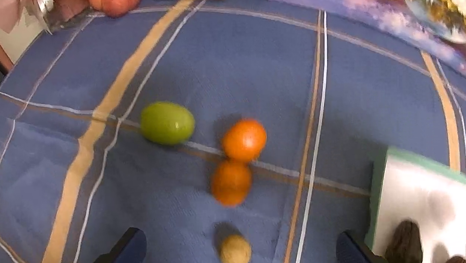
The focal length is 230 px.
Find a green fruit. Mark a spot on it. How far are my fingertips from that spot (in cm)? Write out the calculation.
Where the fingertips would meet: at (238, 221), depth ≈ 13.1 cm
Green fruit: at (165, 124), depth ≈ 18.6 cm
Ahead = object depth − fingertip depth = 18.6 − 13.1 = 5.5 cm
Right of the fingertips ≈ -6.2 cm
Down from the fingertips ≈ -6.7 cm
Total distance = √(ahead² + right² + down²) = √(5.5² + (-6.2)² + (-6.7)²) = 10.7 cm
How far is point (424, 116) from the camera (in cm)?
21.8
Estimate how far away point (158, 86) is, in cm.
23.6
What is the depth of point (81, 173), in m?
0.198
